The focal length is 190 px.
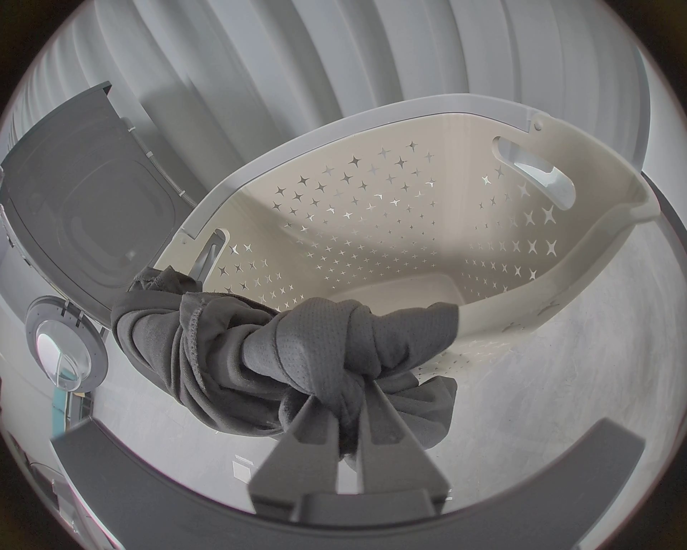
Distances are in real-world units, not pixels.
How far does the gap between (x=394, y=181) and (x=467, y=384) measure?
0.362 meters

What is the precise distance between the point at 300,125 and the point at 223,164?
0.303 metres

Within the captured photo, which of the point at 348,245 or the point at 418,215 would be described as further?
the point at 348,245

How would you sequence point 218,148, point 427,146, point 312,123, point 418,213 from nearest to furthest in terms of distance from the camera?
1. point 427,146
2. point 418,213
3. point 312,123
4. point 218,148

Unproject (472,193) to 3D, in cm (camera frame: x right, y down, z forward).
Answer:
(17.8, -11.3, 21.4)

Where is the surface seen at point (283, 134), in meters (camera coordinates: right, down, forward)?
(-0.196, -0.452, 0.494)

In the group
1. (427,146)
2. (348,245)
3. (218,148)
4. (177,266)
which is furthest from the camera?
(218,148)

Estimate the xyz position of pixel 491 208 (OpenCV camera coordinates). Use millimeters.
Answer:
(186, -83, 189)

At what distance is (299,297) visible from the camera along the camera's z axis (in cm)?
38.6

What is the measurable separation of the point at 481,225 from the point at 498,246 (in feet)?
0.140

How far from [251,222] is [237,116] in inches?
16.85

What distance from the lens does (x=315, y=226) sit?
317 mm

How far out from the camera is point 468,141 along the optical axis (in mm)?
171

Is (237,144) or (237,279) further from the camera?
(237,144)

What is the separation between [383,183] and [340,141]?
0.085 metres

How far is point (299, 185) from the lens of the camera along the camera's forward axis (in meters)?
0.256

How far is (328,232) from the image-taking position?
32.9cm

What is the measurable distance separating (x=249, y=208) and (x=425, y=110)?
284 millimetres

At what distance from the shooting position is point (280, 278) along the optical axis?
0.336m

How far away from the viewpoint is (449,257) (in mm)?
347

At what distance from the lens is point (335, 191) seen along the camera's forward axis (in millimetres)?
265

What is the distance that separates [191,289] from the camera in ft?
0.497

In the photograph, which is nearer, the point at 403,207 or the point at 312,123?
the point at 403,207
